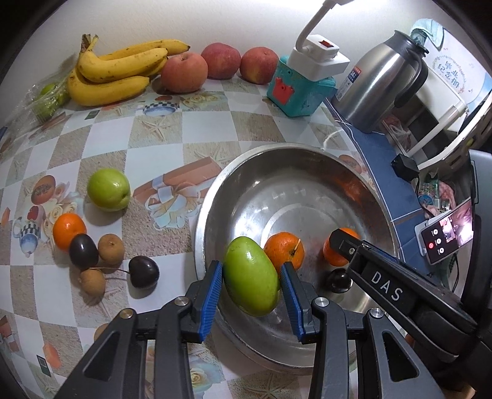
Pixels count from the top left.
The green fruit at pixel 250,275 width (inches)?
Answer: It measures about 1.4 inches.
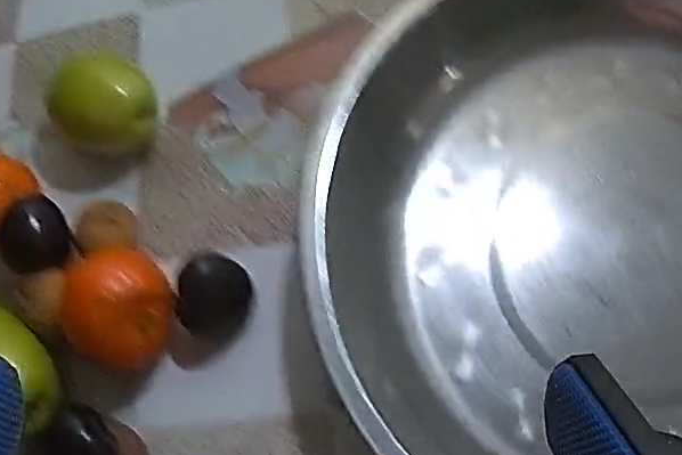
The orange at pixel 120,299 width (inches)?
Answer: It measures about 1.5 inches.
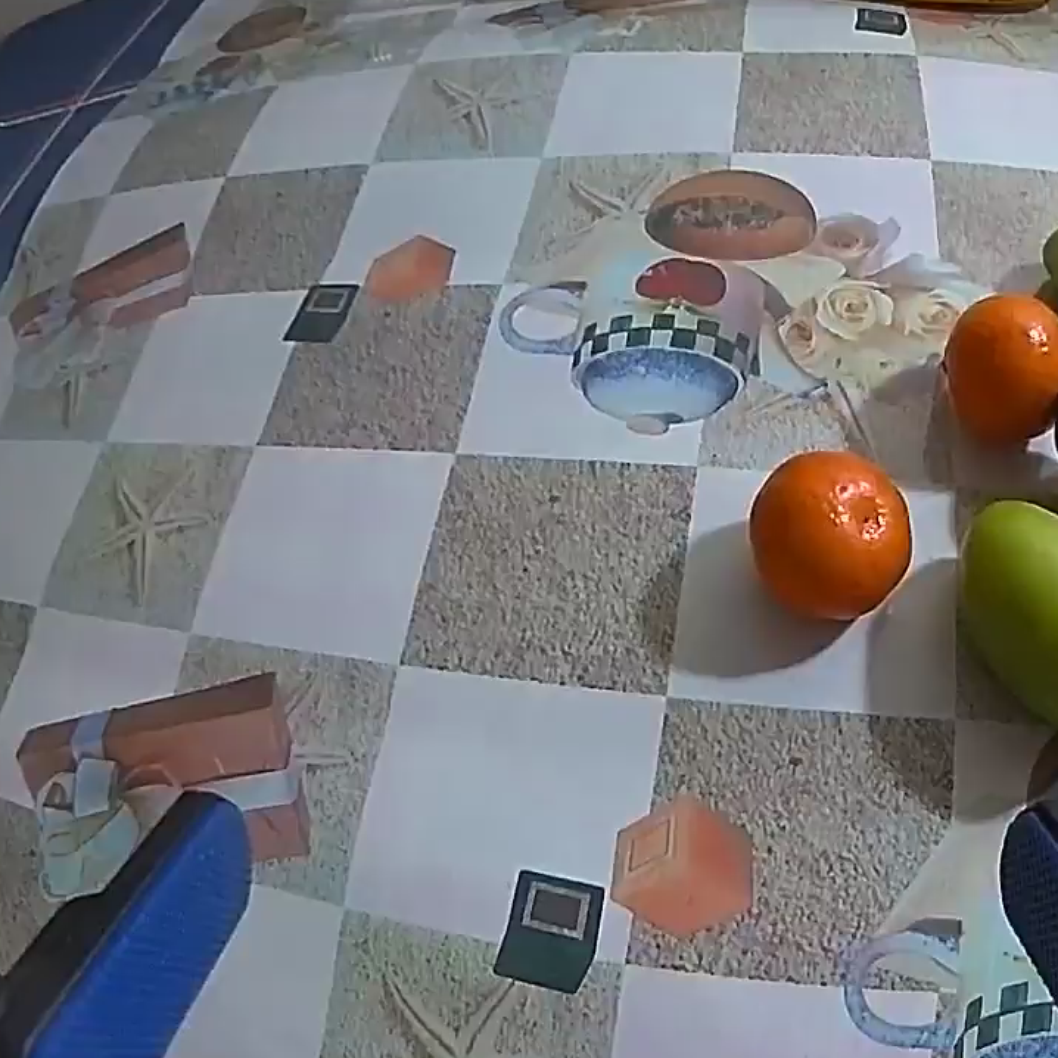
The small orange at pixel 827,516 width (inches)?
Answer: It measures about 1.4 inches.
